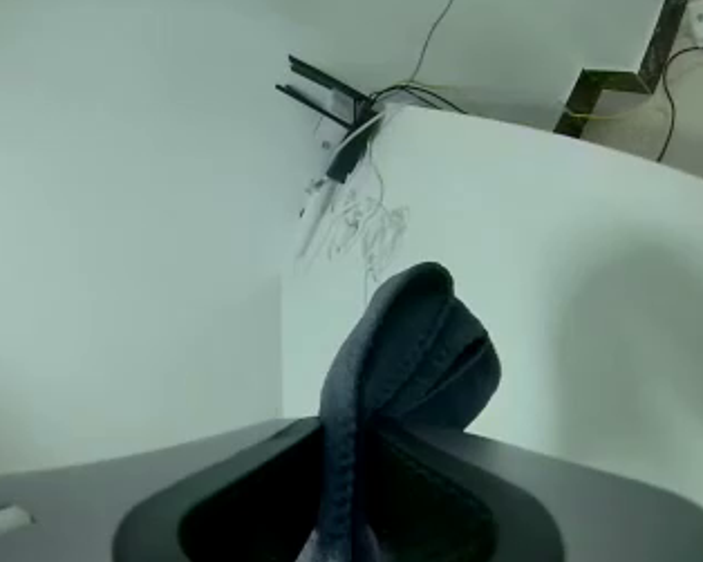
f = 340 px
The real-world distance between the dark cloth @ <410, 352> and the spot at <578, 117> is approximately 52 inches.
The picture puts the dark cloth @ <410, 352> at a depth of 5 inches.
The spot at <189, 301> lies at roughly 43 inches from the camera.
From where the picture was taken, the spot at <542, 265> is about 9 inches away.
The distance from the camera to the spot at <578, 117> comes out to 39 inches.
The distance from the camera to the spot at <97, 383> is 46 inches.
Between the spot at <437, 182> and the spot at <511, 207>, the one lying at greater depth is the spot at <437, 182>.
